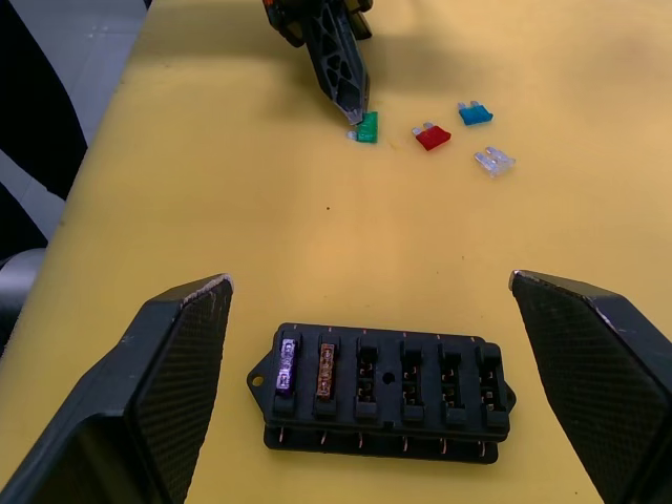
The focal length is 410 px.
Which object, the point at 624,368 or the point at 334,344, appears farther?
the point at 334,344

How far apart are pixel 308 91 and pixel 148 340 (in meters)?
0.23

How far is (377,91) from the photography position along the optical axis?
26.6 centimetres

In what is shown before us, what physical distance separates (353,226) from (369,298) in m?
0.04

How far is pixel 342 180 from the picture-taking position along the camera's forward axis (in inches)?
8.99

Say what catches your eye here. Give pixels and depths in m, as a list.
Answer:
- orange fuse (327, 368): 0.151 m
- purple fuse (286, 368): 0.147 m

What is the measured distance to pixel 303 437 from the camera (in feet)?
0.52

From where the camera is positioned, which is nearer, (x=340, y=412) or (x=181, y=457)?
(x=181, y=457)

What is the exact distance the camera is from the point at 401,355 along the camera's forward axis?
0.16m

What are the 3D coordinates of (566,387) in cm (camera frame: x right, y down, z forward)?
(4.7, 2.7, 8.1)

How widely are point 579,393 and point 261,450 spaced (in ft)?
0.42

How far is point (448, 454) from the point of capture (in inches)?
6.10

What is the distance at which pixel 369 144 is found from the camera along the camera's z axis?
243mm

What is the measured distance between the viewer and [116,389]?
5.8 centimetres

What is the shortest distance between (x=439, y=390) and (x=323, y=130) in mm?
163

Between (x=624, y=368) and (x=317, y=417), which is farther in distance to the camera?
(x=317, y=417)

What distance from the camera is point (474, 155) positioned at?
0.24 metres

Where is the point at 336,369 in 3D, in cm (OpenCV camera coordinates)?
(0.1, 4.4, 15.5)
